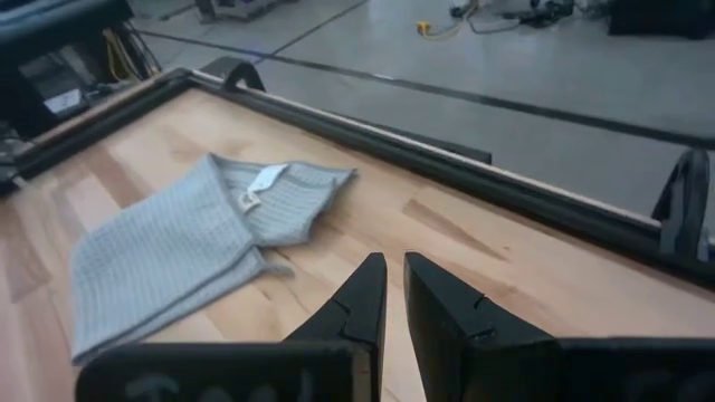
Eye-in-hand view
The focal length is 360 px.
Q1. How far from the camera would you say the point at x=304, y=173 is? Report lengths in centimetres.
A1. 39 cm

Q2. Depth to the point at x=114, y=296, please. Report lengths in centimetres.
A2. 33 cm

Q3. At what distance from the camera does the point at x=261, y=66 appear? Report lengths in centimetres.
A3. 318 cm

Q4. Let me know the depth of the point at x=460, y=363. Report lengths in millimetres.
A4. 66 mm

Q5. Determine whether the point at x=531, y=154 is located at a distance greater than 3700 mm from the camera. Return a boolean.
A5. false

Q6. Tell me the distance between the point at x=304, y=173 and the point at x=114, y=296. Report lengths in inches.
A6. 8 in

